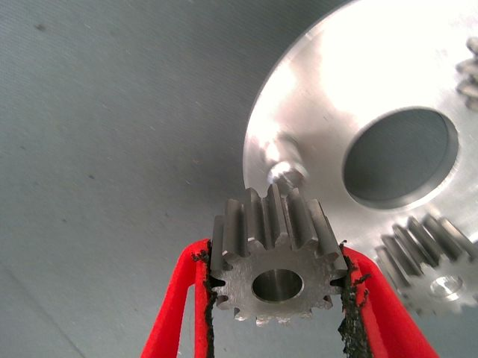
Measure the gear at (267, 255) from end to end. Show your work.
True size ≈ 3.5 cm
Edges: (210, 270), (335, 238)
Size in pixels = √((335 - 210)² + (270 - 238)²) = 129 px
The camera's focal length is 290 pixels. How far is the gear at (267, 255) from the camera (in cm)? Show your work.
Depth = focal length · true size / size in pixels = 290 · 3.5 / 129 = 7.9 cm
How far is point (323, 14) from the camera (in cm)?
10.9
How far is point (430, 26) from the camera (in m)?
0.10
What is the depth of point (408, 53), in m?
0.11
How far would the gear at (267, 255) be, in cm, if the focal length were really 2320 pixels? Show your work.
Depth = focal length · true size / size in pixels = 2320 · 3.5 / 129 = 62.9 cm
